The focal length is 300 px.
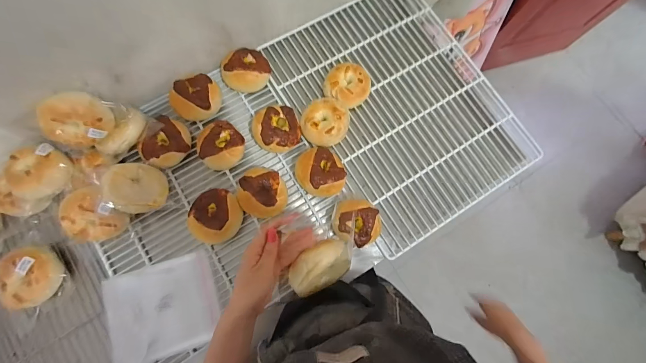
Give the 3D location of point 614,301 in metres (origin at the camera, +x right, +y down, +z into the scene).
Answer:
(1.295, 0.534, 1.334)

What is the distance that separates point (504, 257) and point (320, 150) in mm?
1207

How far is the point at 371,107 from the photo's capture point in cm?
73.4

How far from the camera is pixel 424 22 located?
79.5cm

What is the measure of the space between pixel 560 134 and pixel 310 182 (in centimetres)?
172.0

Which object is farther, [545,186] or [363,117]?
[545,186]

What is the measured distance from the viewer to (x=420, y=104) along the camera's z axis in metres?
0.744

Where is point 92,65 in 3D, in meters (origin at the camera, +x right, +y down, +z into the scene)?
(-0.401, -0.202, 0.521)

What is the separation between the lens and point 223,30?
61.5 cm

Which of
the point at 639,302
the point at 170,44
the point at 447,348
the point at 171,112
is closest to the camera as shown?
the point at 447,348

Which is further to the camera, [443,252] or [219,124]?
[443,252]

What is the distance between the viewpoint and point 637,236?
3.945 feet

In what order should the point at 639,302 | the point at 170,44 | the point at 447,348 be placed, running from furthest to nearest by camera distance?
the point at 639,302
the point at 170,44
the point at 447,348

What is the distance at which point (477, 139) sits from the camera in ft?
2.390

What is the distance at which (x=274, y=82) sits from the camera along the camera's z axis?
720 mm

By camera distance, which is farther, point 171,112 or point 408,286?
point 408,286

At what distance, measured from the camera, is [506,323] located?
49.3 cm

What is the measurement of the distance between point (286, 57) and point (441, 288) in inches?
46.66

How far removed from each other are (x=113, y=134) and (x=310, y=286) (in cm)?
49.4

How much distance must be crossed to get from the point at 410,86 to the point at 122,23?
61.5 cm

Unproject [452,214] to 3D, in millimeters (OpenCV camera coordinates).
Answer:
(297, 75, 688)

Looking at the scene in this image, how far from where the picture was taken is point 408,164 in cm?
71.3

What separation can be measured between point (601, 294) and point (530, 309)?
296 millimetres
